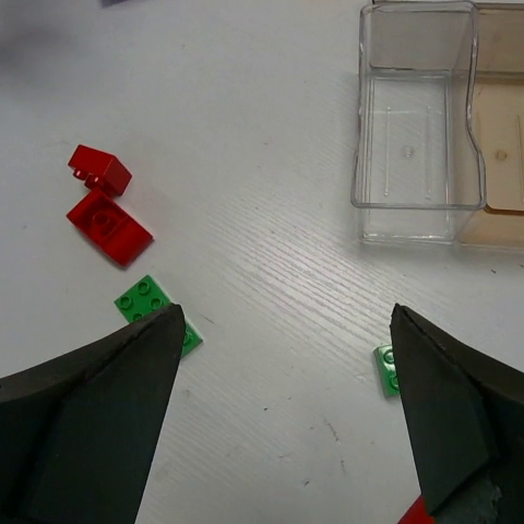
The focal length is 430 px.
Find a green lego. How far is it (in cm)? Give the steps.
Pixel: (383, 354)
Edge pixels: (382, 346), (391, 396)
Apparent size = sqrt((391 - 382)**2 + (396 - 346)**2) = 51 px
Actual size ~ 3.3 cm
Depth = focal length * actual size / apparent size = 430 * 3.3 / 51 = 27.8 cm
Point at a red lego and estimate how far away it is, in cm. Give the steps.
Pixel: (97, 215)
Edge pixels: (79, 201), (138, 253)
Apparent size = sqrt((138 - 79)**2 + (253 - 201)**2) = 79 px
Actual size ~ 5.8 cm
Depth = focal length * actual size / apparent size = 430 * 5.8 / 79 = 31.6 cm
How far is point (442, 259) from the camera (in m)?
0.316
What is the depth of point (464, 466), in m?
0.083
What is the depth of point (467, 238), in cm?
30.7
